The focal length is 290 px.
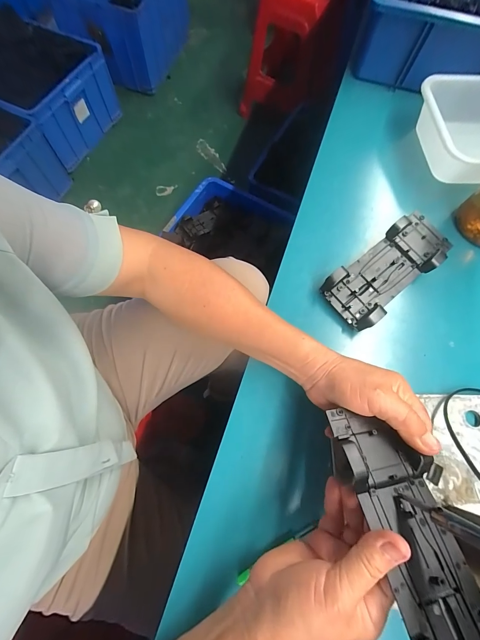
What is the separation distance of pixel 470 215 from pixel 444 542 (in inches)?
16.41

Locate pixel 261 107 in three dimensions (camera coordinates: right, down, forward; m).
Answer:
(0.103, -1.005, 1.368)

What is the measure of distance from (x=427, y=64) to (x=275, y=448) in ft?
2.115

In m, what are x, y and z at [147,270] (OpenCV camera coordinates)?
(-0.093, -0.050, 0.291)

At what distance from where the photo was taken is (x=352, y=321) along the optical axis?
0.357 metres

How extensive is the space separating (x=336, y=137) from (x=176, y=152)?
103.8 centimetres

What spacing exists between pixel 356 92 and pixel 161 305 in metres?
0.494

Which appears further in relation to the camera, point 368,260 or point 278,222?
point 278,222

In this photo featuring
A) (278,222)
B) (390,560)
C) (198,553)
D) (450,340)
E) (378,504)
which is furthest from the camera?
(278,222)

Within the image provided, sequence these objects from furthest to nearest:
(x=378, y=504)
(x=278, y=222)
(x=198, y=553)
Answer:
(x=278, y=222) → (x=198, y=553) → (x=378, y=504)

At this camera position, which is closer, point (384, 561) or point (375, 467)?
point (384, 561)

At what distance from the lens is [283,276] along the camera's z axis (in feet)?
1.241

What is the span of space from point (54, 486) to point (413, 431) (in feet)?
0.973

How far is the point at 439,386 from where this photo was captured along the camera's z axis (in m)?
0.345

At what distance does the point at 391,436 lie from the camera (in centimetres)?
26.1

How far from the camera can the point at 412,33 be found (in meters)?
0.428

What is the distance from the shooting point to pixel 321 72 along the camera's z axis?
3.925ft

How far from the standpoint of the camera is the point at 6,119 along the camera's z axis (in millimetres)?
1004

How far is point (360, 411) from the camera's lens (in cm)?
26.1

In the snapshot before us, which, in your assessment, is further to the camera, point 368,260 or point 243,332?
point 368,260

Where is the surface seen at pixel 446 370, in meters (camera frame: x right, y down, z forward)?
(0.252, 0.062, 0.353)

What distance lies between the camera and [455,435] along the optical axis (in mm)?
323

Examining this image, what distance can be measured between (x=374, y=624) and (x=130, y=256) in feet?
1.160
